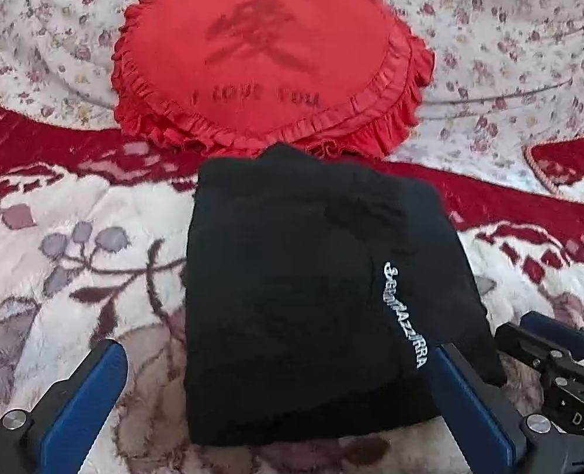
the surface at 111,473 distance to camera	14.7 cm
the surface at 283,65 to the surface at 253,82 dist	4.1 cm
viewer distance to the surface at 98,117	42.7 cm
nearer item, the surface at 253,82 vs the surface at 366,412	the surface at 366,412
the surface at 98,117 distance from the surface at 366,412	47.6 cm
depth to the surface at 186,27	36.4 cm
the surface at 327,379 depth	15.8 cm
